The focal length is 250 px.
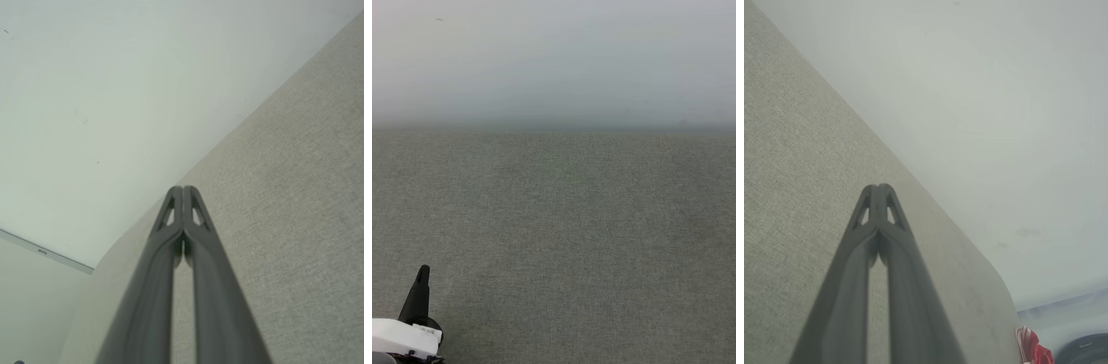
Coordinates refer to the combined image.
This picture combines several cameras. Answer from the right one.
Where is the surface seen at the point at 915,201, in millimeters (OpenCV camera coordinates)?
(-19, 33, 438)

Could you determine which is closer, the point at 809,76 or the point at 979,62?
the point at 809,76

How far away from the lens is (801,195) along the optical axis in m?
0.217

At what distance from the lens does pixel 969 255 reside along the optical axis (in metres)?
0.541

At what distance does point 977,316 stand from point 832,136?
1.190ft

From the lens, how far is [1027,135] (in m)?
0.692

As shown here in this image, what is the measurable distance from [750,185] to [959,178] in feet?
2.059

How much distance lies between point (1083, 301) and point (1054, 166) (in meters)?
0.699

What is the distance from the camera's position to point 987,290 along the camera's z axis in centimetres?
52.7

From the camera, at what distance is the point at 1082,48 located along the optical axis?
1.884 ft

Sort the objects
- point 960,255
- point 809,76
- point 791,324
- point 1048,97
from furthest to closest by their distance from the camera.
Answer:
point 1048,97 > point 960,255 > point 809,76 > point 791,324

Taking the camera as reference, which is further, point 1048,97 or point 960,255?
point 1048,97

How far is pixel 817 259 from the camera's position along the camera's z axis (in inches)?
7.89

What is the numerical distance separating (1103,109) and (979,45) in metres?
0.356

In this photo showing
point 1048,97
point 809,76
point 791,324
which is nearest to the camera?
point 791,324

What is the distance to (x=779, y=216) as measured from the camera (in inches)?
7.35

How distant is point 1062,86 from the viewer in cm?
62.1

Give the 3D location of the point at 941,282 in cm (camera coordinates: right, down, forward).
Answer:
(2.1, 14.3, 37.0)

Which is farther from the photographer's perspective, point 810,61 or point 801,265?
point 810,61

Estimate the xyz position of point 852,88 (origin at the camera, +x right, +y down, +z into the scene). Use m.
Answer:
(-0.178, -0.229, 0.582)

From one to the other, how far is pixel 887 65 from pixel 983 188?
0.444 meters

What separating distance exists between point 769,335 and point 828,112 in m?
0.278

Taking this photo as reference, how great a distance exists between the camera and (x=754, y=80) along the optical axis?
0.233m
